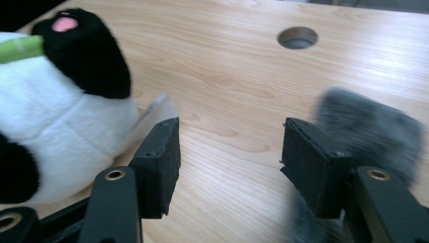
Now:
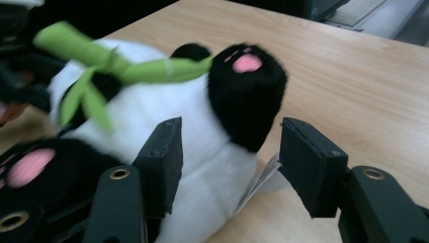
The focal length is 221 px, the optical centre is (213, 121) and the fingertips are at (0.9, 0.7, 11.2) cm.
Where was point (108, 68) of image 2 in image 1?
out of view
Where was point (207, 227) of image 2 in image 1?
[87, 161]
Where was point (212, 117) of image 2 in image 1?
[64, 78]
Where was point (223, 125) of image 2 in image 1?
[75, 82]
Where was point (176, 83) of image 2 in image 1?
[34, 56]
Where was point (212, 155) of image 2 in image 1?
[69, 106]
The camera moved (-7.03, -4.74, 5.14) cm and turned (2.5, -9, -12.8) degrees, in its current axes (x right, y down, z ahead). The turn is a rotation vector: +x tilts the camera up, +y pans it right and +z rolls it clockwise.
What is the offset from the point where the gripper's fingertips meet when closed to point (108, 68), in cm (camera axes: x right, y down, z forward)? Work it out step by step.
Same point in image 1: out of view, so can't triangulate
Depth ≈ 13.4 cm
Right of the camera = (x − centre x) × depth / focal length = (108 − 213) × 13.4 / 221 = -6.4 cm
Down from the camera = (y − centre y) × depth / focal length = (68 − 121) × 13.4 / 221 = -3.2 cm
Offset = (right, down, depth) − fingertips = (-6.4, -3.2, 13.4) − (0.9, 0.7, 11.2) = (-7.3, -3.9, 2.2) cm
If I closed now, would that point be between the fingertips? no
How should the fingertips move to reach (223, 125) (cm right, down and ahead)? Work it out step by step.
Same point in image 1: (75, 82)
Lens distortion: small
Corrected for the turn = (75, 82) rotated by (-2.5, 9, 12.8) degrees = (130, 71)
Shift in x = 130 − 223 = -93 px
Pixels from centre = 130 − 213 = -83 px
Depth = (focal length × move right − pixels from centre × move ahead) / shift = (221 × (-7.03) − (-83) × 5.14) / (-93) = (-1553.63 − (-426.62)) / (-93) = -1127.01 / (-93) = 12.1 cm
Right of the camera = (x − centre x) × depth / focal length = (223 − 213) × 12.1 / 221 = 0.5 cm
Down from the camera = (y − centre y) × depth / focal length = (125 − 121) × 12.1 / 221 = 0.2 cm
Offset = (right, down, depth) − fingertips = (0.5, 0.2, 12.1) − (0.9, 0.7, 11.2) = (-0.4, -0.5, 0.9) cm
If I closed now, would that point be between the fingertips? maybe
